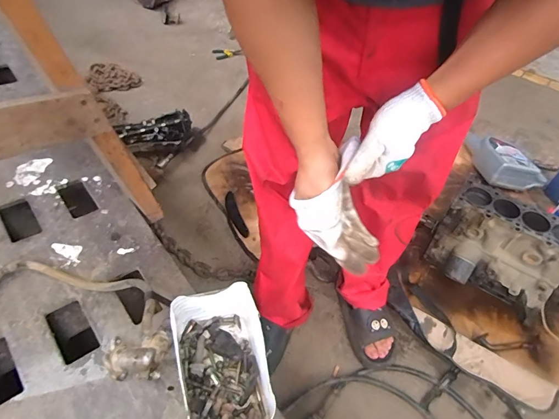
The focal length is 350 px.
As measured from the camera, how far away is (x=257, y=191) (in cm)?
66.2

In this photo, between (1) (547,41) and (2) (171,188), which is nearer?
(1) (547,41)

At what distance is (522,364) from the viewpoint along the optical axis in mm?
851

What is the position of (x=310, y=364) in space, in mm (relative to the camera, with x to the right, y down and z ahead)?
(78, 382, 869)

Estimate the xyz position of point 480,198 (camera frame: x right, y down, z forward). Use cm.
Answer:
(55.8, -2.9, 94.9)

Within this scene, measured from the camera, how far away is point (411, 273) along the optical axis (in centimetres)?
104.5

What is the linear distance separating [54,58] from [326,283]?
788 mm

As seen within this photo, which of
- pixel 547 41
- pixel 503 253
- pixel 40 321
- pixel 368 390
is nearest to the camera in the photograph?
pixel 547 41

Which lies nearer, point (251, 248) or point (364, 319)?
point (364, 319)

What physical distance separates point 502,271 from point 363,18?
0.83m

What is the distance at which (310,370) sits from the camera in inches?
33.75

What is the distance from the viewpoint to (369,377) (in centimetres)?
82.0

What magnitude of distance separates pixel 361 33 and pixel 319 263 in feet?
2.21

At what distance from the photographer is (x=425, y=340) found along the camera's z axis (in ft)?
2.80

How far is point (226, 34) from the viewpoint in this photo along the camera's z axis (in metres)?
2.25

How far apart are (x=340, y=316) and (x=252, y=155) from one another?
1.754 ft

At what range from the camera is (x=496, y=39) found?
1.175 ft

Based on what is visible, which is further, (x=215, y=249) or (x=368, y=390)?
(x=215, y=249)

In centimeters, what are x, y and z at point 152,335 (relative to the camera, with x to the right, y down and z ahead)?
(-19.9, 19.8, 56.7)

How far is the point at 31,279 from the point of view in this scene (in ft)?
2.17

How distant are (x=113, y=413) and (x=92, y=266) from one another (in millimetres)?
268

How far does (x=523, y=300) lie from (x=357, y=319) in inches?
18.83

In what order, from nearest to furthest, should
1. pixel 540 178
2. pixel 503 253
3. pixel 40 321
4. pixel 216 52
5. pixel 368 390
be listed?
pixel 40 321
pixel 368 390
pixel 503 253
pixel 540 178
pixel 216 52
